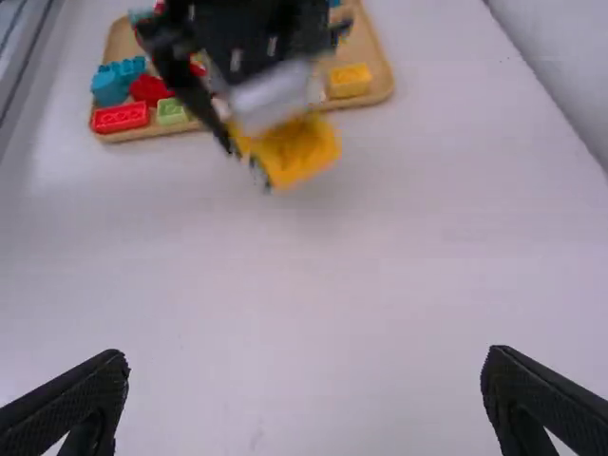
Which side of the green block at (x=172, y=110), right or left as the camera sees it, would you poke so that it slides closer to the yellow block at (x=350, y=82)?
Answer:
left
If a reach ended at the green block at (x=172, y=110) instead of the yellow block at (x=350, y=82), which way must the arm go to fix it, left or right?
Answer:
right
